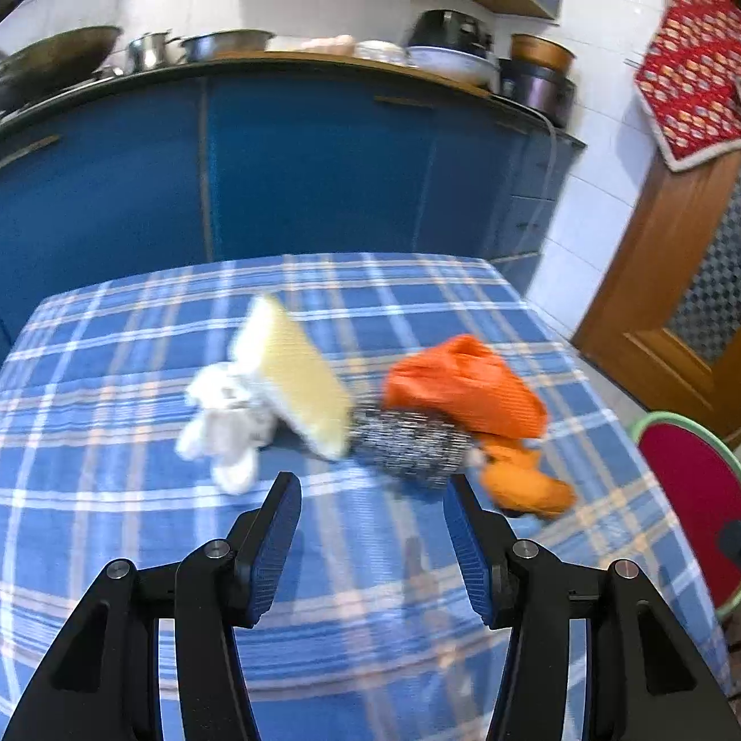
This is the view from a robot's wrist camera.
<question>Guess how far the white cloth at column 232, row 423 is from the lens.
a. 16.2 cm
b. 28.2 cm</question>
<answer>a</answer>
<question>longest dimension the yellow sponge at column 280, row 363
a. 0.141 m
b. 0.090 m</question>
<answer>b</answer>
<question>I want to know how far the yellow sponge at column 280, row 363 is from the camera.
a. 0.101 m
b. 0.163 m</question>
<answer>b</answer>
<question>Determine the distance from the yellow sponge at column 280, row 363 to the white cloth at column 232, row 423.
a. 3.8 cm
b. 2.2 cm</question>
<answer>a</answer>
